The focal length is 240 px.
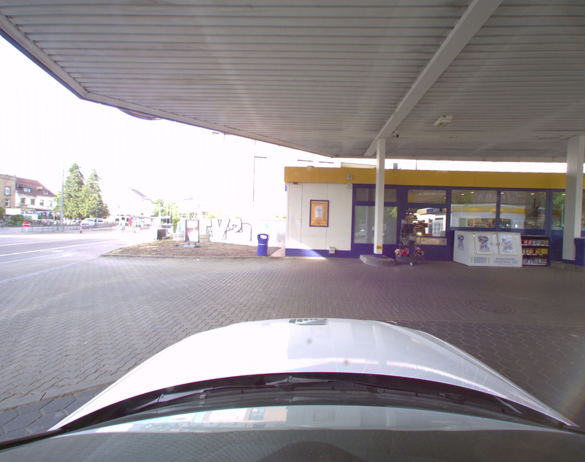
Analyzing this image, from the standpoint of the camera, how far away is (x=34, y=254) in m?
12.9

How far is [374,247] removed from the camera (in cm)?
849

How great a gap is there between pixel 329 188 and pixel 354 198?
1.05m

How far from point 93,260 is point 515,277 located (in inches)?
619

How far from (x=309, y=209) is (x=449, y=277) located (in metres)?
5.21

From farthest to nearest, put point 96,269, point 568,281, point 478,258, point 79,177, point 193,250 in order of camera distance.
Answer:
point 79,177 > point 193,250 > point 96,269 > point 478,258 > point 568,281

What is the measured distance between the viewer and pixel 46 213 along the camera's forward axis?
7059 cm

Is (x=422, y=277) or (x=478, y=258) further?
(x=478, y=258)

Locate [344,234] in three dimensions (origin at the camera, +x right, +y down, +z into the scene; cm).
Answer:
(210, 12, 923)

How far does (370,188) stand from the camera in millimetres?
9109

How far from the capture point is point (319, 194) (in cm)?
928

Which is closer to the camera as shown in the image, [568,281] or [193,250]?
[568,281]

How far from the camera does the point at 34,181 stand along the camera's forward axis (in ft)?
245

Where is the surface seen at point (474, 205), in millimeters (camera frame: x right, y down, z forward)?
(10903, -1482, 13471)

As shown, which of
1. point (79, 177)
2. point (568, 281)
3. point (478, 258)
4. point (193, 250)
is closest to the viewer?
point (568, 281)

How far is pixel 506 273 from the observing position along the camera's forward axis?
6.84 metres

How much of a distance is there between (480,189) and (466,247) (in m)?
2.55

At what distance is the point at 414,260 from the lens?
25.9ft

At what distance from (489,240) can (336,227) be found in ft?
17.6

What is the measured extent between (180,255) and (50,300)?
5265mm

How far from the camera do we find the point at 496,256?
783 centimetres

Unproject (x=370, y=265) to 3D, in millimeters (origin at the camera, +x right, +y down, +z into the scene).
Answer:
(2664, 1146, 7850)

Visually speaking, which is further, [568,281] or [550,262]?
[550,262]
